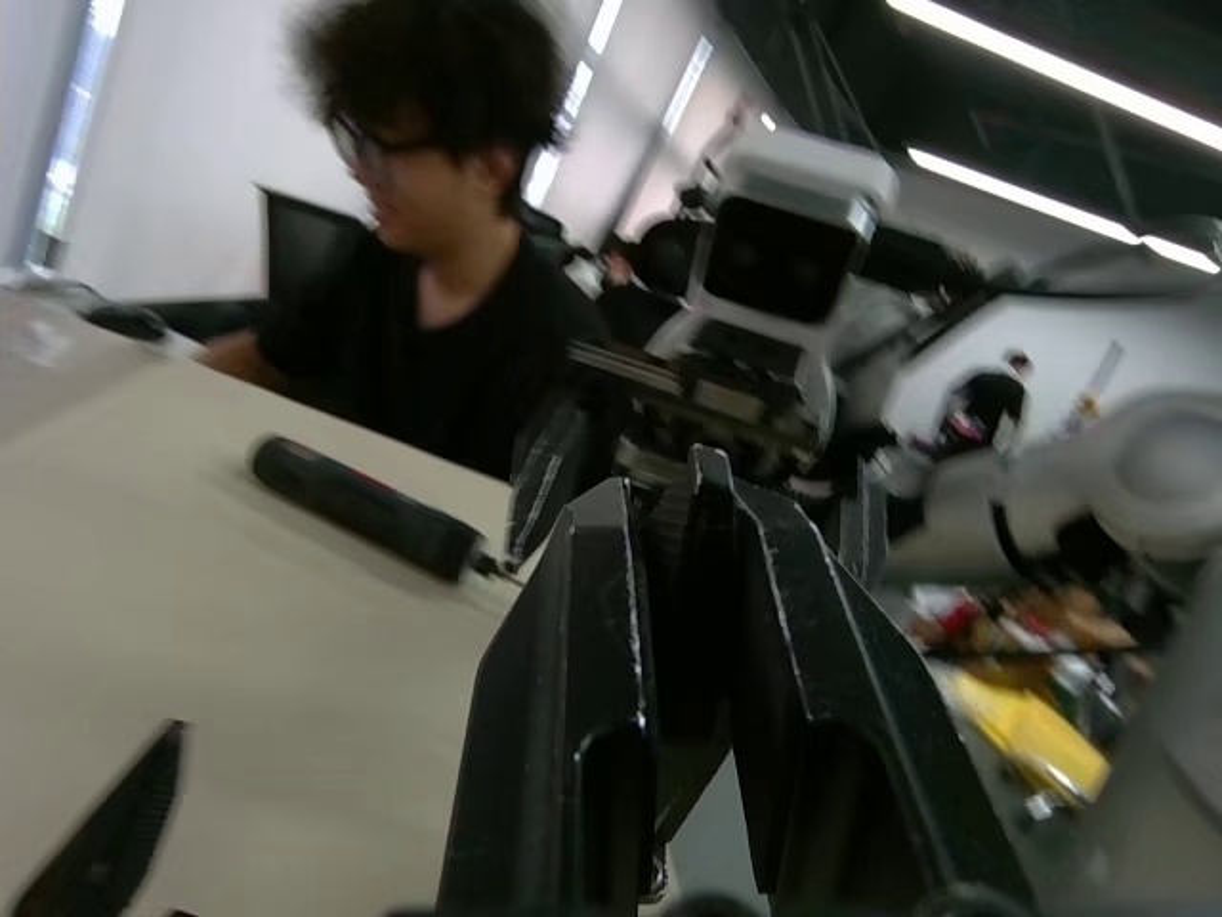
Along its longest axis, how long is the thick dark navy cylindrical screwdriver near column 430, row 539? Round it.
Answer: It's 17 centimeters long.
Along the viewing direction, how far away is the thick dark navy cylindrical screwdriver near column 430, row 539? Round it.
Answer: Looks like 51 centimeters.
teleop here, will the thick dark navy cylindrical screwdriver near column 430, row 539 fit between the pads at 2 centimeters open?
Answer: No
